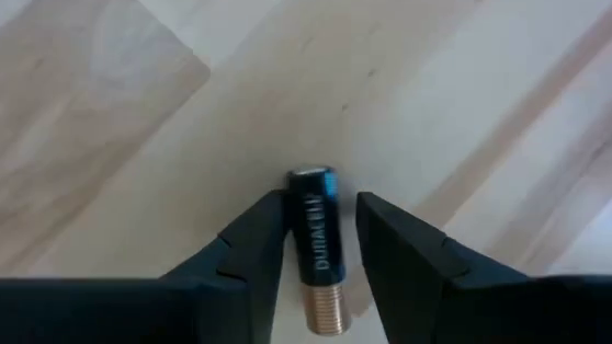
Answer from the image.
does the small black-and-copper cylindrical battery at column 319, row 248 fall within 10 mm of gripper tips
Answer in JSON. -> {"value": false}
